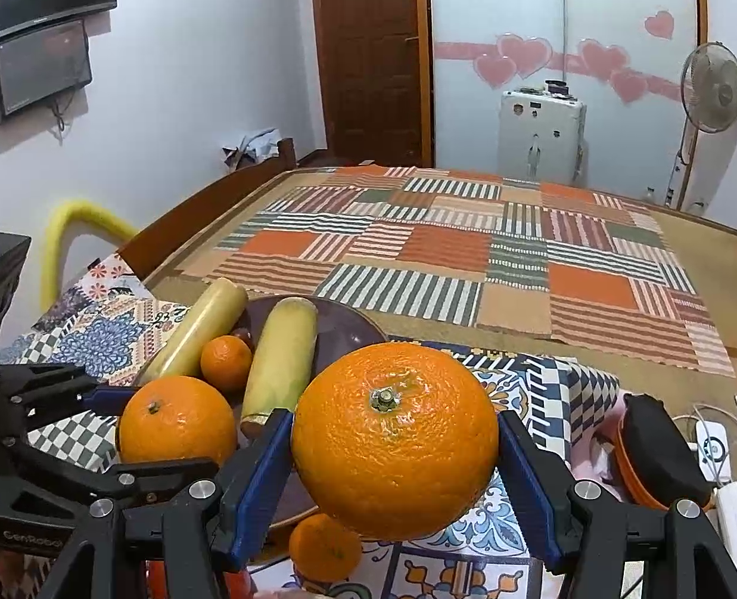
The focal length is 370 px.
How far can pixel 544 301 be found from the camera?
591 millimetres

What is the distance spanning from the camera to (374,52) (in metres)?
2.205

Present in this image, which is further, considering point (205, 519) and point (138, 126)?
point (138, 126)

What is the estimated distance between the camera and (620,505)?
58 millimetres

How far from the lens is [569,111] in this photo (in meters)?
1.230

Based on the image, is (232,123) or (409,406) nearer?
(409,406)

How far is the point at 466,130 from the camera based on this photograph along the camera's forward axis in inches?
71.54

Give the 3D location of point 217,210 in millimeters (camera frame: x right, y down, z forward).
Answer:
(-457, -272, 1027)

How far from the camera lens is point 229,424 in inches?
6.67

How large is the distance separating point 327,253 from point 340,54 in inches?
89.80

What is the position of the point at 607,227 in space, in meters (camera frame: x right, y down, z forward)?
(0.626, -0.202, 0.816)

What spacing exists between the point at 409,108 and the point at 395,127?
0.180 meters

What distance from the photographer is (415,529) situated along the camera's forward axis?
84 millimetres

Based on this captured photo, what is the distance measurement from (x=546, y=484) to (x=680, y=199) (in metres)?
2.105

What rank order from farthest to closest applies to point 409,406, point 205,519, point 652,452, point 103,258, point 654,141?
point 654,141 > point 103,258 > point 652,452 > point 409,406 > point 205,519

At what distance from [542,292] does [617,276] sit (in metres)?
0.205

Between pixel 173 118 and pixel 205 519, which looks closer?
pixel 205 519

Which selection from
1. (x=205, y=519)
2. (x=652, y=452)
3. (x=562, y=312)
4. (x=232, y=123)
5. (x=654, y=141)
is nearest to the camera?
(x=205, y=519)

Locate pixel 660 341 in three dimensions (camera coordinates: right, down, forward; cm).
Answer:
(49.3, 6.1, 47.9)

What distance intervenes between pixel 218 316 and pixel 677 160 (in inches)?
78.65

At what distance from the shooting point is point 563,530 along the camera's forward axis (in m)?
0.059

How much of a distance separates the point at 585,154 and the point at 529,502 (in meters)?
2.071

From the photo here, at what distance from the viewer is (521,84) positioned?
1.557 m
